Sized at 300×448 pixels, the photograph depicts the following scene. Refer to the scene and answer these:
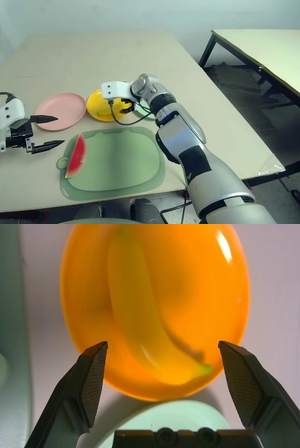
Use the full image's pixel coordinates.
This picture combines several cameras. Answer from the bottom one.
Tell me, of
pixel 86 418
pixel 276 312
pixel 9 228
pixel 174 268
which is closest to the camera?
pixel 86 418

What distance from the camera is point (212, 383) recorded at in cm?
22.8

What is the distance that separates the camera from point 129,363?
0.179 m

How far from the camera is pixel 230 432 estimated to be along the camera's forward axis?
0.063 m

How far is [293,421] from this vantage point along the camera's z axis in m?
0.069

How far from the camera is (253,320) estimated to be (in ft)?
0.845

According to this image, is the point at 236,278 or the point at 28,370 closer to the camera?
the point at 28,370

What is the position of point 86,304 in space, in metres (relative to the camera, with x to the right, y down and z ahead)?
(-0.053, -0.026, 0.158)

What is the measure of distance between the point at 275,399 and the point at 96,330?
0.134 m

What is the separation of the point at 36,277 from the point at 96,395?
4.31 inches

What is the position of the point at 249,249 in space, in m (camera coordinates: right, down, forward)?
(0.126, -0.111, 0.241)

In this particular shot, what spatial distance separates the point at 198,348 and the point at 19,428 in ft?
0.595

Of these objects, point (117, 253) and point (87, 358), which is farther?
point (117, 253)

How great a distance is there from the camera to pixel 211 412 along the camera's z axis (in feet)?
0.729

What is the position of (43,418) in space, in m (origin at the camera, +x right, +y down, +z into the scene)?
(-0.040, 0.031, 0.070)

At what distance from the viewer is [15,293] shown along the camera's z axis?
14.2cm

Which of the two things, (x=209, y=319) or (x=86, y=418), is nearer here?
(x=86, y=418)

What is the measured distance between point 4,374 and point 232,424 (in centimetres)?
26.2

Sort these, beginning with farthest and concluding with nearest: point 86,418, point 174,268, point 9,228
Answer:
point 174,268 > point 9,228 > point 86,418

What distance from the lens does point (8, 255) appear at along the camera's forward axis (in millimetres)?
138

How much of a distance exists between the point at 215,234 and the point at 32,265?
0.181 metres

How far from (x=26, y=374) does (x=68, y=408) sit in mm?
96

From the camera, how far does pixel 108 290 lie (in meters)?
0.163
